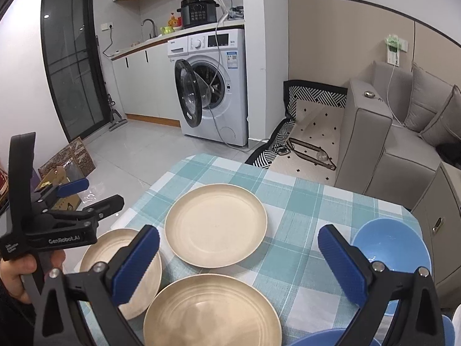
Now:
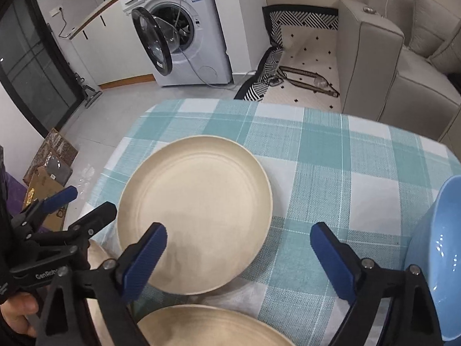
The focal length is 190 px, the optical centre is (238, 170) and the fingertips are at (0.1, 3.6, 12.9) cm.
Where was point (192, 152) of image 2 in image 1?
[222, 193]
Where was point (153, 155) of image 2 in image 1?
[195, 190]
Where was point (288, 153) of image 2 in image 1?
[280, 204]
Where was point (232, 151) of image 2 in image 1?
[247, 196]
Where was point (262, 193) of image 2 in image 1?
[262, 222]
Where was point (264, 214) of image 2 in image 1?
[260, 234]
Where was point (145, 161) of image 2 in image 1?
[188, 192]
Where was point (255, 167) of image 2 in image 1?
[260, 207]
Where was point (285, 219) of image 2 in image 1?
[273, 238]
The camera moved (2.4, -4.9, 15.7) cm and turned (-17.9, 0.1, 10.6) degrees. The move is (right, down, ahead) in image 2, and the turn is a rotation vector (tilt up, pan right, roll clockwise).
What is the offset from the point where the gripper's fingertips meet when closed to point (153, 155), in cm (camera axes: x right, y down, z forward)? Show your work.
In image 1: (195, 190)
Lens distortion: too large to triangulate
Depth ≈ 25.4 cm
Right of the camera ≈ -12.2 cm
Down from the camera ≈ -2.2 cm
Offset = (right, down, depth) − fingertips = (-12.2, -2.2, 25.4) − (0.1, 3.6, 12.9) = (-12.3, -5.8, 12.5) cm
Between the fingers? no
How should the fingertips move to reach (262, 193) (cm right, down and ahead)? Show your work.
In image 1: (262, 222)
Lens distortion: small
With the camera's turn undone = (262, 222) rotated by (17.9, -0.1, -10.6) degrees = (264, 157)
Parallax in y = 157 − 193 = -36 px
Pixels from centre = 157 − 170 = -13 px
Depth = (focal length × move down − pixels from centre × move ahead) / parallax = (190 × (-4.9) − (-13) × 15.7) / (-36) = (-931 − (-204.1)) / (-36) = -726.9 / (-36) = 20.2 cm
Right of the camera = (x − centre x) × depth / focal length = (262 − 238) × 20.2 / 190 = 2.6 cm
Down from the camera = (y − centre y) × depth / focal length = (193 − 170) × 20.2 / 190 = 2.4 cm
Offset = (right, down, depth) − fingertips = (2.6, 2.4, 20.2) − (0.1, 3.6, 12.9) = (2.5, -1.2, 7.3) cm
Between the fingers? no
